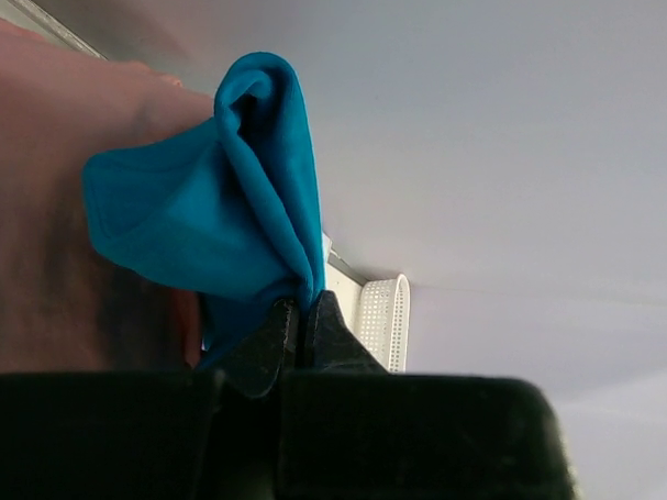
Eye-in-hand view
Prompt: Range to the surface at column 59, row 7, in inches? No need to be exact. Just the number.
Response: 11

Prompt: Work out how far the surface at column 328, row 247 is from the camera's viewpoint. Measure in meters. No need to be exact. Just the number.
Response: 0.79

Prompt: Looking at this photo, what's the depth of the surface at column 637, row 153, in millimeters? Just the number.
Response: 366

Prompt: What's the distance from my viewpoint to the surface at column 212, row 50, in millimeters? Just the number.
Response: 301

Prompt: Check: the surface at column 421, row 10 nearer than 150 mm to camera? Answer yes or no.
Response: No

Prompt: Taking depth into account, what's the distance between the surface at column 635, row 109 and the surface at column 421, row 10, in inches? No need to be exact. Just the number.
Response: 7

